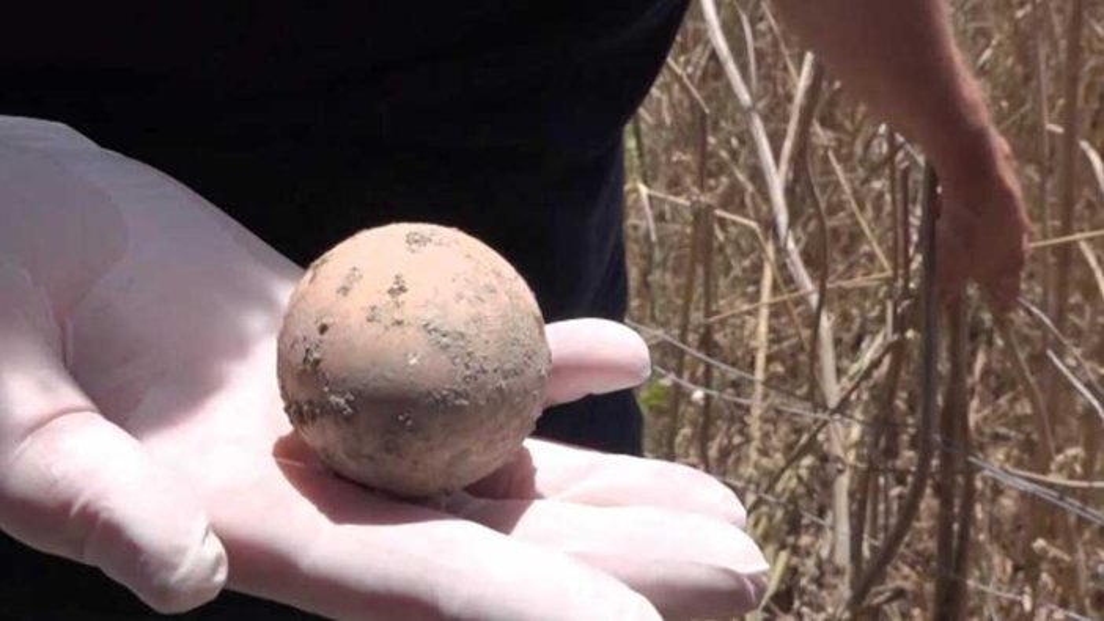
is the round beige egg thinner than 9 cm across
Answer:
Yes
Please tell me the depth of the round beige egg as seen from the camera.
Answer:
47.6 cm
